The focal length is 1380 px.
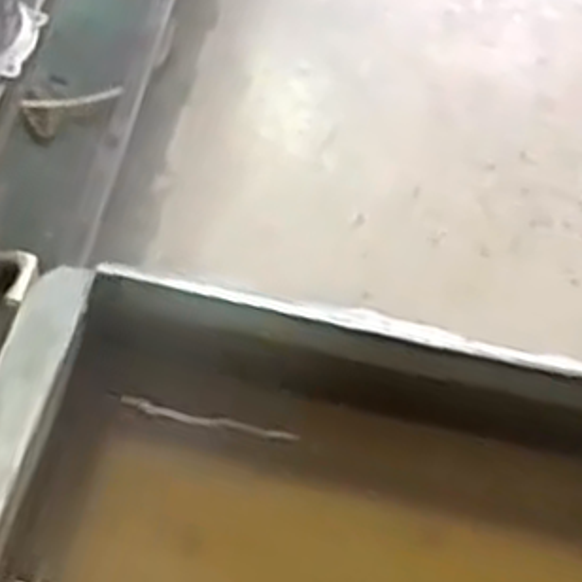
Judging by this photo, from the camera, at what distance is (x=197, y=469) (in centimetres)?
103.6

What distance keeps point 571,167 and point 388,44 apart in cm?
39.7

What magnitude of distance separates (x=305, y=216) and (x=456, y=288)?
0.837 feet

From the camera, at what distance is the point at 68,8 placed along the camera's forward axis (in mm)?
2466

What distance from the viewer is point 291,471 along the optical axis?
1.049m

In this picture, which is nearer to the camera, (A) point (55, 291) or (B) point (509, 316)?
(A) point (55, 291)

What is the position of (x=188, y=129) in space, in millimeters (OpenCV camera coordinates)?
(-171, -269, 2284)

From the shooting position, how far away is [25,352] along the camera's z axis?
91.8cm

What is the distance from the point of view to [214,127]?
227.5 cm

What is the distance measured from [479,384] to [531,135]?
1233 mm

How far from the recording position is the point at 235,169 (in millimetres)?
2204

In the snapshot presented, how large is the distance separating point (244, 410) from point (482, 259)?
3.794 feet

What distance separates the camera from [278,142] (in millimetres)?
2240

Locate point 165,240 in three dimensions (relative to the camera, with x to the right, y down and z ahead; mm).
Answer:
(-193, -77, 2118)

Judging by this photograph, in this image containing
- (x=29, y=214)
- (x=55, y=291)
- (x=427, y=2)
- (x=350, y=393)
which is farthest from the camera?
(x=427, y=2)

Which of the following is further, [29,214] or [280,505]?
[29,214]

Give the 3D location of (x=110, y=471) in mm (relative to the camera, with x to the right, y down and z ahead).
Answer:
(-132, 130, 1019)

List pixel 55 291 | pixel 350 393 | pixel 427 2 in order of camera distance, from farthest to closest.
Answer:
pixel 427 2 > pixel 350 393 > pixel 55 291

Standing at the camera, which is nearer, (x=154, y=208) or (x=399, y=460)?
(x=399, y=460)

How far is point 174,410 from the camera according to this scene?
1032 millimetres

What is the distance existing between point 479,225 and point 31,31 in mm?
1158

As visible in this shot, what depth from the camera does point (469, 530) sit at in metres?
1.046

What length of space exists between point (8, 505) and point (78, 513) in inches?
5.70
